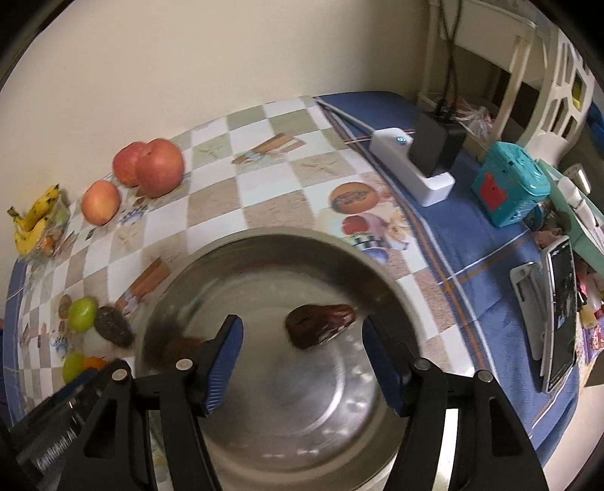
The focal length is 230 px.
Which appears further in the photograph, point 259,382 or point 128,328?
point 128,328

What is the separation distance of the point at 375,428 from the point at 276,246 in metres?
0.172

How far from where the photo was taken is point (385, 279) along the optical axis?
163mm

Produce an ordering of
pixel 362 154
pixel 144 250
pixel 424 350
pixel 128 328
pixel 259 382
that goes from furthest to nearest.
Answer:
1. pixel 362 154
2. pixel 144 250
3. pixel 128 328
4. pixel 259 382
5. pixel 424 350

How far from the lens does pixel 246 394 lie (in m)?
0.163

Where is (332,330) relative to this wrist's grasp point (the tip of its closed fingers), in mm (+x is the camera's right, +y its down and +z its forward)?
(21, 14, 30)

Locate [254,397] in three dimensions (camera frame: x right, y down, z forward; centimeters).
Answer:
(-3.8, 11.2, 16.2)

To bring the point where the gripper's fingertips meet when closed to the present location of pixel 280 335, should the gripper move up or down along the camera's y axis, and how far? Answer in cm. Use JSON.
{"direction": "down", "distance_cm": 2.6}

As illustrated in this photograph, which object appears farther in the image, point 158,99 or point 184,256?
point 158,99

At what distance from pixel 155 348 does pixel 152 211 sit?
18.4 cm

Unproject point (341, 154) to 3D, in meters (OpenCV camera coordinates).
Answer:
(0.050, -0.131, 0.264)

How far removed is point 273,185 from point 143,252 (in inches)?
6.72

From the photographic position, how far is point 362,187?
0.228 m

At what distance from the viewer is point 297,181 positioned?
0.241 metres

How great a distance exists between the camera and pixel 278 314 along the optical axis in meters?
0.191

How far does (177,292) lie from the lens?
18.2cm

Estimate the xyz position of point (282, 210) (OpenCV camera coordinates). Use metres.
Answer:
(-0.018, -0.049, 0.226)

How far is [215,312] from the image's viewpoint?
0.194 metres

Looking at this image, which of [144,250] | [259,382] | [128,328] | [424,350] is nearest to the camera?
[424,350]

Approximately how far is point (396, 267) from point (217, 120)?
0.365 metres

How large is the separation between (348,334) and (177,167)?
0.277m

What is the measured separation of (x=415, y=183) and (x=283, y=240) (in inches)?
6.28

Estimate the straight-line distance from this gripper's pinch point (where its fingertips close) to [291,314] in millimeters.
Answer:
36

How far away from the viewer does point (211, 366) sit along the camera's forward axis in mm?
73

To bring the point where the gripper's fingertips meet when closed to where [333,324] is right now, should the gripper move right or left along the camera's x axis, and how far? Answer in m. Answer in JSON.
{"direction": "right", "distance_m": 0.022}

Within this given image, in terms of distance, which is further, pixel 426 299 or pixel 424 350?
pixel 426 299

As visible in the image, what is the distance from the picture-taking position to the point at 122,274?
8.58 inches
